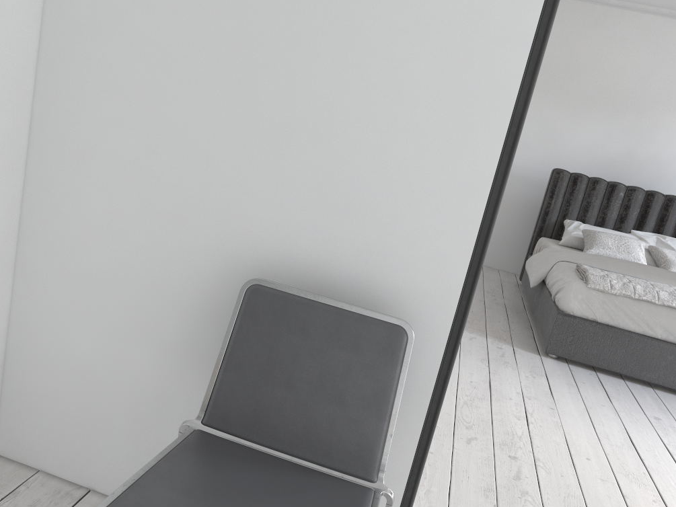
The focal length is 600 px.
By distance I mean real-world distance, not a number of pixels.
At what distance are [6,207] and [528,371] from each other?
2.91 metres

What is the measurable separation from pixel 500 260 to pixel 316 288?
201 inches

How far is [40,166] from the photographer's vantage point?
1.60 meters

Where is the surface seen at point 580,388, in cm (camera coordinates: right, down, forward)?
(141, 78, 346)

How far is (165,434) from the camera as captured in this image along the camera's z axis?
5.45 ft

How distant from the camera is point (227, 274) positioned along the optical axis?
1.53 meters

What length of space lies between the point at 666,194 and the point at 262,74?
16.7ft

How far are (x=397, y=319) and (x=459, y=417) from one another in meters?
1.58

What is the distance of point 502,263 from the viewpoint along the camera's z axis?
6.28m

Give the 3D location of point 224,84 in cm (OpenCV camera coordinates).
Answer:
(-28, -41, 145)

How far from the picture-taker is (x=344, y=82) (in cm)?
138

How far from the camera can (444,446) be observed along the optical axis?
246 centimetres

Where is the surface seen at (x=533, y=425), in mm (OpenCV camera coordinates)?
(927, 817, 2828)

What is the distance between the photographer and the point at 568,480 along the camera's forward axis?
242 centimetres

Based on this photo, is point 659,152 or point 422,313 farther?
point 659,152

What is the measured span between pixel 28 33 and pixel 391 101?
0.93 metres

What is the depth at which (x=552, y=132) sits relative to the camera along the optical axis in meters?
5.95

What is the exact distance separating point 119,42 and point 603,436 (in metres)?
2.72

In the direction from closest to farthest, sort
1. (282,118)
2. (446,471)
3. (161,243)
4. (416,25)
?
(416,25), (282,118), (161,243), (446,471)

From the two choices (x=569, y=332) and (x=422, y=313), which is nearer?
(x=422, y=313)

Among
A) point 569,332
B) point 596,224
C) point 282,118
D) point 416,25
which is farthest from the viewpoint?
point 596,224

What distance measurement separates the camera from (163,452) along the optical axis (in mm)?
1261

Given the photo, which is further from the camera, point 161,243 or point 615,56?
point 615,56
